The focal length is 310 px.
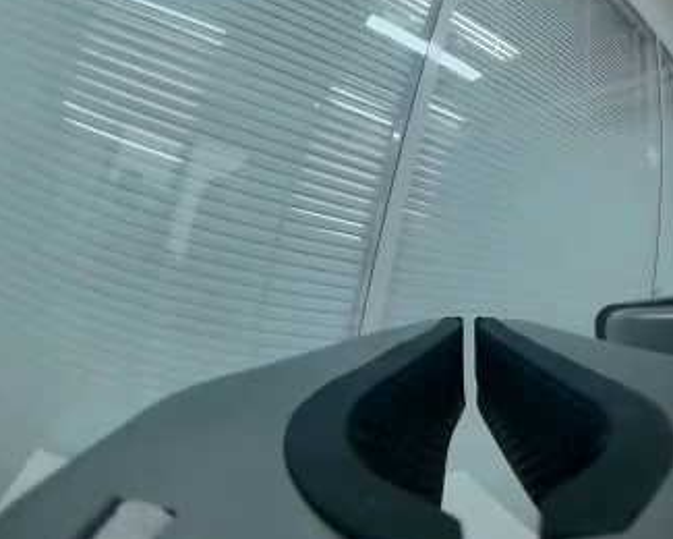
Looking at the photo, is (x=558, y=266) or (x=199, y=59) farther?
(x=558, y=266)

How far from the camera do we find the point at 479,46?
19.95 inches

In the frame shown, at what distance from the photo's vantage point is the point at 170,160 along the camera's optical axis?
472mm

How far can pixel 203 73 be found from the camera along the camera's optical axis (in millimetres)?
447

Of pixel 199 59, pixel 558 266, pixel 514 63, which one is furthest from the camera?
pixel 558 266

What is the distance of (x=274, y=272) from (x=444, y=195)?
33.3 cm

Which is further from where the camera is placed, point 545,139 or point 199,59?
point 545,139

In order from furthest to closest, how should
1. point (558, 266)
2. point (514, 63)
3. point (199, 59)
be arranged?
point (558, 266), point (514, 63), point (199, 59)

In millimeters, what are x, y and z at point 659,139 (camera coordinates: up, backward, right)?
(423, -695, 1213)

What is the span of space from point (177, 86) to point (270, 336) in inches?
16.47

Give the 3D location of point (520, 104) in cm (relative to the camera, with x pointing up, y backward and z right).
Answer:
(36.8, -55.6, 40.7)

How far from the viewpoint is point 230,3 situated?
420 millimetres

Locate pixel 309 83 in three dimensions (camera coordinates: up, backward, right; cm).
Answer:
(29.9, -47.9, -6.3)

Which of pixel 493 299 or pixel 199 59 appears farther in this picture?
pixel 493 299

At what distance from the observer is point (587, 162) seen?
628 mm

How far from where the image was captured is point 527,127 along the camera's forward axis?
570 mm

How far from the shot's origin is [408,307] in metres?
0.597

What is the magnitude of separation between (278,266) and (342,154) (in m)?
0.212

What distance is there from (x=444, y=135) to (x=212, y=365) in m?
0.578

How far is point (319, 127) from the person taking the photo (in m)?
0.501

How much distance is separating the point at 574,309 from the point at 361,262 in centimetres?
60.6

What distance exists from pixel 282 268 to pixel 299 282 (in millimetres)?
36

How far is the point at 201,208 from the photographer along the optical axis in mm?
499
